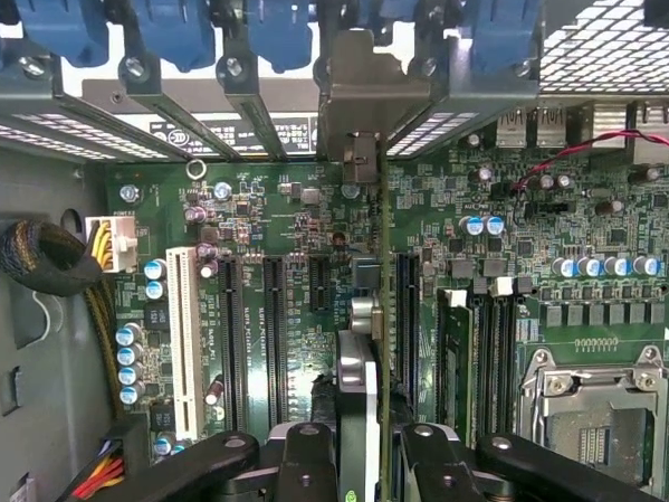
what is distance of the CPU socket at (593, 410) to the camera approximately 0.216 m
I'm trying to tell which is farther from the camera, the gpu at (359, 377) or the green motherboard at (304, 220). the green motherboard
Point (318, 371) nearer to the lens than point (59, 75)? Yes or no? no
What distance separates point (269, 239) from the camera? approximately 0.205 m
